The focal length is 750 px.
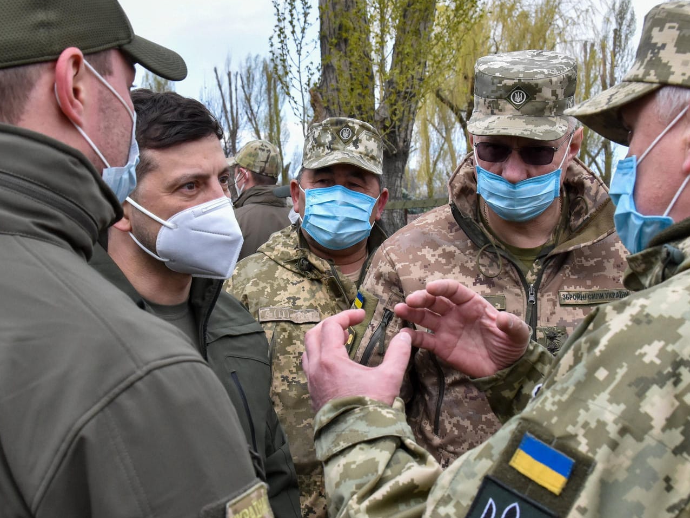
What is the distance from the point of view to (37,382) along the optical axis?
3.77ft

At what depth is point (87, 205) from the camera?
1.41 m

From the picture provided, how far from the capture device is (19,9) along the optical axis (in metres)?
1.42

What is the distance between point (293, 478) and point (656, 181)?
5.51 ft

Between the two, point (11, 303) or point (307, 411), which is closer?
point (11, 303)

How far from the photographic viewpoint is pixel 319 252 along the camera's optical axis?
4.00 metres

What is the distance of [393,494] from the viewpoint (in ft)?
5.27

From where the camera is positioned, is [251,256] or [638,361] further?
[251,256]

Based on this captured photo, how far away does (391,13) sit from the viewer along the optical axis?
880cm

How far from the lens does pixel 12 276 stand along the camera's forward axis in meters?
1.23

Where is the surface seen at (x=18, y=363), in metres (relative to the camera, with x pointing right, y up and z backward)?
(-0.50, -0.16, -1.16)

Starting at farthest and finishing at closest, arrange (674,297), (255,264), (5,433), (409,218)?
(409,218), (255,264), (674,297), (5,433)

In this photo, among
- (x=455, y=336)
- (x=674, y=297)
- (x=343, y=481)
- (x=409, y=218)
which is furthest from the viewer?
(x=409, y=218)

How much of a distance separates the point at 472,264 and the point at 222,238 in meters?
1.02

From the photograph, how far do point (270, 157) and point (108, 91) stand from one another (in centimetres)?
591

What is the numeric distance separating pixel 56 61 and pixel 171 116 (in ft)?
4.74

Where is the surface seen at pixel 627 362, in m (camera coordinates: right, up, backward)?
(0.50, -0.18, -1.32)

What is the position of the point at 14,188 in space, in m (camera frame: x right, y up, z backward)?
(-0.57, 0.12, -1.31)

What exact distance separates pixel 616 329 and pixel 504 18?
17.6 m

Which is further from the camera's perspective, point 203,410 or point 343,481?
point 343,481

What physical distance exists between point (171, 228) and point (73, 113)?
4.58 feet

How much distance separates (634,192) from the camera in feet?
6.07

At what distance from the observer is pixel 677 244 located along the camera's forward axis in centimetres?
158
